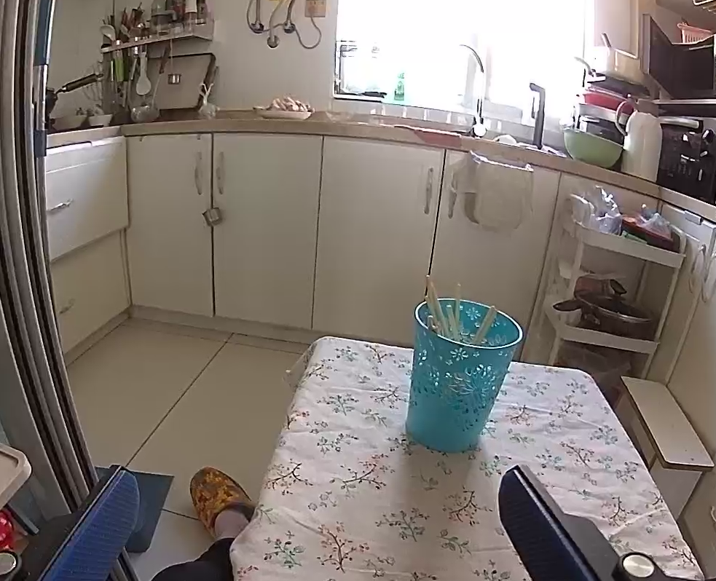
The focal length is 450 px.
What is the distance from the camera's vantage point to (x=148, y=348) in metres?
1.500

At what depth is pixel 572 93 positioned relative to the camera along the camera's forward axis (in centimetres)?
171.1

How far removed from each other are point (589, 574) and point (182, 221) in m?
1.590

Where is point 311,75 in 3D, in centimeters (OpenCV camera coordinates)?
(-18.3, -94.7, 180.1)

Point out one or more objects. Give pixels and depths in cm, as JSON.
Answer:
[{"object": "teal perforated cup", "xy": [465, 381], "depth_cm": 49.8}, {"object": "table", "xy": [596, 424], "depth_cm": 60.9}]

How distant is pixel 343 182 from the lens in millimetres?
1390

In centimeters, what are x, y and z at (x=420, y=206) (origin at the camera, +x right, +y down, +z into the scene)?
(19.8, -26.6, 139.0)

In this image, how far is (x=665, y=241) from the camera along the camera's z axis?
1080mm

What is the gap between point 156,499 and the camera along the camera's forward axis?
0.877 m

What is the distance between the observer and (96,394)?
1.209m

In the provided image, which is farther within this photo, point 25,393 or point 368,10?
point 368,10

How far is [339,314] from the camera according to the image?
60.86 inches

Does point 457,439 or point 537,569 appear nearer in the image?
point 537,569

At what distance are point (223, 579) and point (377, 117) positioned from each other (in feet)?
5.439

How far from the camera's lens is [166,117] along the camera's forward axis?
1.712 m

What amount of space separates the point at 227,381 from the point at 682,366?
4.695 ft

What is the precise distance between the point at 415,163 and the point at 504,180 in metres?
0.282

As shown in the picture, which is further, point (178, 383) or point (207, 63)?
point (207, 63)
